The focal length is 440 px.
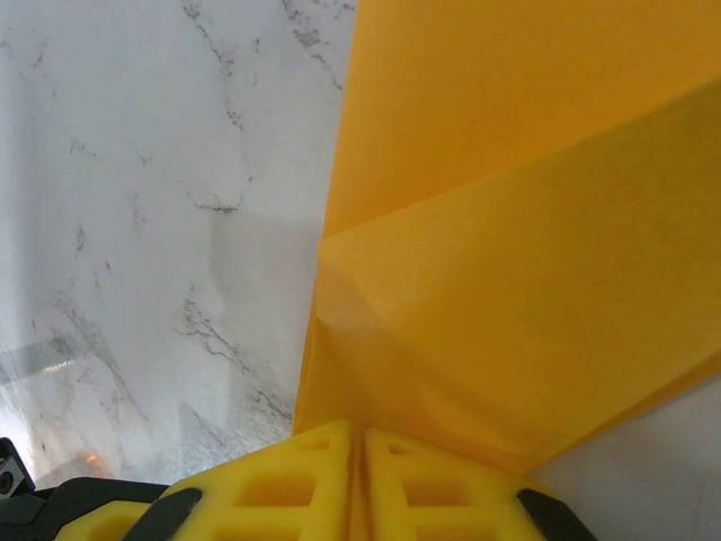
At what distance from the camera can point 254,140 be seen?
9.8 centimetres

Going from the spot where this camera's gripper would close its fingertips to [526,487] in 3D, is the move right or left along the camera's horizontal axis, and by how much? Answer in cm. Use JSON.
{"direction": "right", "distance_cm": 2.4}

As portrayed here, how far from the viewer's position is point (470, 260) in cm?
6.6

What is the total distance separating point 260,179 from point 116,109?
2.91 inches

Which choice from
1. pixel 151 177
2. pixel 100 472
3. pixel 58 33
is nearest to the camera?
pixel 151 177

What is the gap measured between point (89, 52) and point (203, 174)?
0.073 meters

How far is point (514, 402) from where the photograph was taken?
0.067 meters

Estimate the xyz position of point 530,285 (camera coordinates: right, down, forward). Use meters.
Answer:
(0.023, 0.002, 0.061)

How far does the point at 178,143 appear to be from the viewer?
0.390 feet

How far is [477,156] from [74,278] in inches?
7.70

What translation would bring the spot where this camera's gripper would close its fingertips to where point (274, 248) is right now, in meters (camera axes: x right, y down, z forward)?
(-0.020, -0.042, 0.008)

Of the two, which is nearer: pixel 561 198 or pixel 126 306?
pixel 561 198

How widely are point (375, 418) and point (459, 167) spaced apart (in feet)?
0.166

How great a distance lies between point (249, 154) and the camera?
10.1cm

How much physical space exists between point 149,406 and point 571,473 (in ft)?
0.502

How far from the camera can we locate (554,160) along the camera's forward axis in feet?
0.185

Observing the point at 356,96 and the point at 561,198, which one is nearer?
the point at 561,198

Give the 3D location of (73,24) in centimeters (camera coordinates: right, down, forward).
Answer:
(-9.6, -8.4, 14.7)

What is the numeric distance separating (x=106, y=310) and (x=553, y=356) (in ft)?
0.569

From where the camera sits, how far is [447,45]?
64 mm

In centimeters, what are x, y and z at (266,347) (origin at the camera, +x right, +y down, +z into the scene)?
(-2.3, 1.8, 11.1)

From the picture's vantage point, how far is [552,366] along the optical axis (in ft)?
0.205

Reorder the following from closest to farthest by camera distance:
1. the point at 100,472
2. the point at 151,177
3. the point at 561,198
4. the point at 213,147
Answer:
the point at 561,198
the point at 213,147
the point at 151,177
the point at 100,472

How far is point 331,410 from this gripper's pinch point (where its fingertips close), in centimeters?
1.0

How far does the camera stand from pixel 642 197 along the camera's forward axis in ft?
0.168

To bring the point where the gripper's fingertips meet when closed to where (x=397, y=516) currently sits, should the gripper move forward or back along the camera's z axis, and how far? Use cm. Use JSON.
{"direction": "back", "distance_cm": 3.5}
